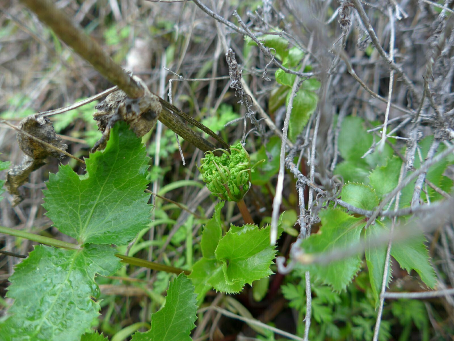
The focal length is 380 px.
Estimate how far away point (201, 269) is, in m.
0.191
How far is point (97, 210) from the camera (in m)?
0.175
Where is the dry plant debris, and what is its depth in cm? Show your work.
Pixel: (33, 151)
Opposite edges: (13, 205), (48, 118)
Span in pixels = √((48 − 13)² + (205 − 118)²) = 94 px
Real span ≈ 4.3 cm
Depth = focal length × real span ÷ span in pixels = 380 × 4.3 ÷ 94 = 17.4 cm
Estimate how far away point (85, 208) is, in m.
0.175
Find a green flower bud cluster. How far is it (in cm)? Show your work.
Pixel: (228, 172)
Opposite edges: (228, 200), (230, 146)
Span in pixels = √((230 − 228)² + (200 − 146)²) = 54 px
Real span ≈ 2.5 cm
Depth = focal length × real span ÷ span in pixels = 380 × 2.5 ÷ 54 = 17.6 cm
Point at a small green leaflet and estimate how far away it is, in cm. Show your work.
Pixel: (102, 193)
Opposite edges: (69, 235), (142, 145)
Span in pixels = √((142 − 69)² + (235 − 145)²) = 116 px
Real span ≈ 5.2 cm
Depth = focal length × real span ÷ span in pixels = 380 × 5.2 ÷ 116 = 17.0 cm
